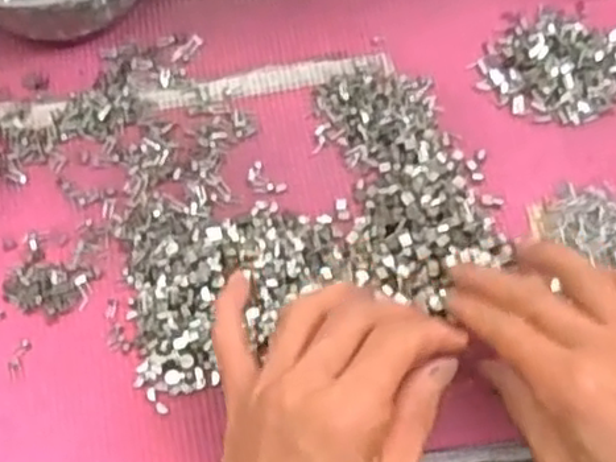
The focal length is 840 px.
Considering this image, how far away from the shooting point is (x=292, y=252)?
413mm

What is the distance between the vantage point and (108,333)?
1.319 ft

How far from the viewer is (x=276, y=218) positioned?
0.426 m

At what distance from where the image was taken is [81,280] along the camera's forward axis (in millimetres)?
414

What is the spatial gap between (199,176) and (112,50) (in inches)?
3.87

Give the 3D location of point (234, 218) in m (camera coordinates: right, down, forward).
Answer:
(-0.038, -0.006, 0.426)

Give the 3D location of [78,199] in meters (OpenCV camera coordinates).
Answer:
(-0.121, -0.015, 0.437)

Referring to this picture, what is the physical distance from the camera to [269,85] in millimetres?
468

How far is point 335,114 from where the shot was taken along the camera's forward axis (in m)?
0.456

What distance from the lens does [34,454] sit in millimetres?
378

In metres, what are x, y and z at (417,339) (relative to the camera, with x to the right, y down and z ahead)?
(0.041, 0.042, 0.320)

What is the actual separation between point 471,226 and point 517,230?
0.024 m

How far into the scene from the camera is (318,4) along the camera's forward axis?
0.494 meters

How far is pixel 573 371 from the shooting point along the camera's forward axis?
323mm

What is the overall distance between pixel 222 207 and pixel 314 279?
62 mm
